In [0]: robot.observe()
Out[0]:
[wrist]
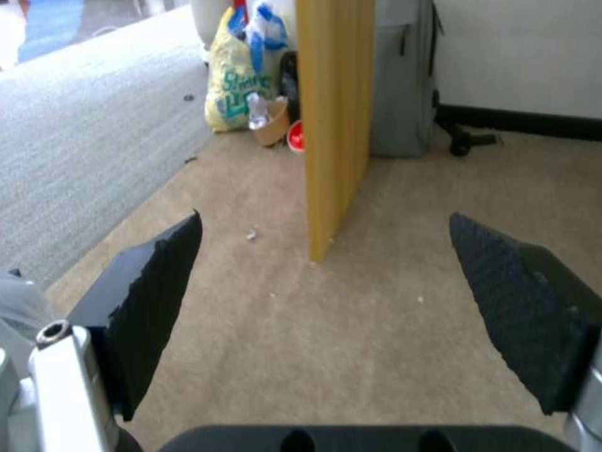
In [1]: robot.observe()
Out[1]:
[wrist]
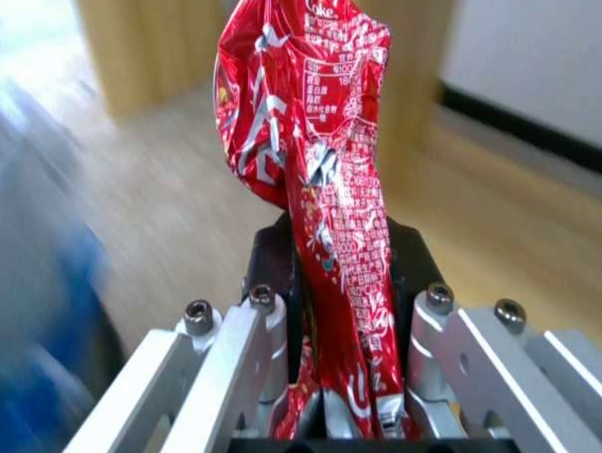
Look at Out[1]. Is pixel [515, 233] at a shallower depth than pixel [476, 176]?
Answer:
yes
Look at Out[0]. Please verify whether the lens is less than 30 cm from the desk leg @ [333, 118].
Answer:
no
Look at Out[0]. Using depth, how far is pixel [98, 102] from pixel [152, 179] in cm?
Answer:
85.9
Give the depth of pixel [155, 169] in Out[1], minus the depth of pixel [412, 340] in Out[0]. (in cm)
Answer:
20.0
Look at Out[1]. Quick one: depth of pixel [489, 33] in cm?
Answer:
77.9
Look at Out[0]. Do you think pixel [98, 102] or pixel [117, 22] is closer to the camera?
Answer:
pixel [98, 102]
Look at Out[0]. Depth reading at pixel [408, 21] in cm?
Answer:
83.2
